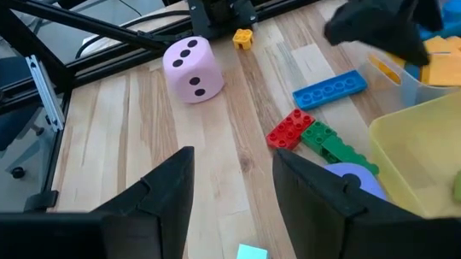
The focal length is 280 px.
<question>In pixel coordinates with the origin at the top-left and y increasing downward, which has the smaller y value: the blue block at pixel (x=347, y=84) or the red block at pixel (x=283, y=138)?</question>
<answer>The blue block.</answer>
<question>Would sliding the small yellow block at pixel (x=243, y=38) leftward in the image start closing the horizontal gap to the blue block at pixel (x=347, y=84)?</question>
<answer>No.</answer>
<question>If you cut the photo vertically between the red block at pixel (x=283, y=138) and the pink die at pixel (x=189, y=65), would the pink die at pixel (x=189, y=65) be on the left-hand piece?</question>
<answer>Yes.</answer>
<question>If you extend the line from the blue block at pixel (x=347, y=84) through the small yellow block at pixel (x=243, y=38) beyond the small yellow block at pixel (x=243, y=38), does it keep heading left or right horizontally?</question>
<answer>Left.</answer>
